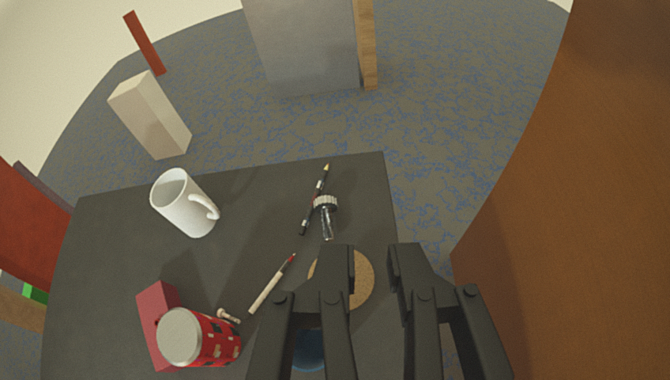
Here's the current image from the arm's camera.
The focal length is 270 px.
The segment joining the pen seen at [269, 287] and the mug seen at [185, 205] has a length of 18 cm.
The segment joining the bolt seen at [325, 209] and the box seen at [153, 310] has a length of 33 cm.
The segment joining the can seen at [197, 339] and pixel [557, 237] has a length of 59 cm.
The segment joining pixel [617, 250] and pixel [294, 279] has a length of 49 cm.
